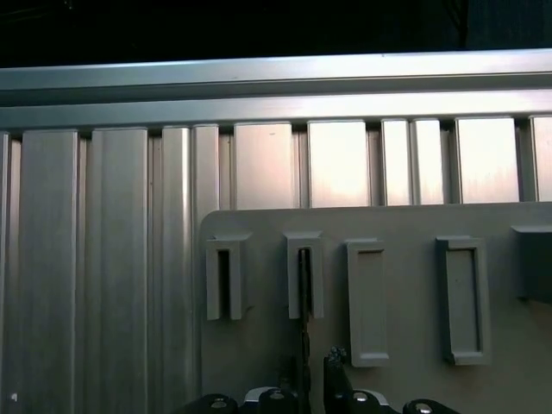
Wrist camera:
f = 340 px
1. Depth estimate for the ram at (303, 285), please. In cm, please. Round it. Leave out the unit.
15
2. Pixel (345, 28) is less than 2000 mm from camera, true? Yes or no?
Yes
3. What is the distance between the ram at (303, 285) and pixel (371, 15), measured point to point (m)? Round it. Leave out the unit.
1.09
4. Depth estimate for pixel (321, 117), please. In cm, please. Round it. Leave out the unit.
18
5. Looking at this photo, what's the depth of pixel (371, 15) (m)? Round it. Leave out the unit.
1.01
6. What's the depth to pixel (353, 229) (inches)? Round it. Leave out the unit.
7
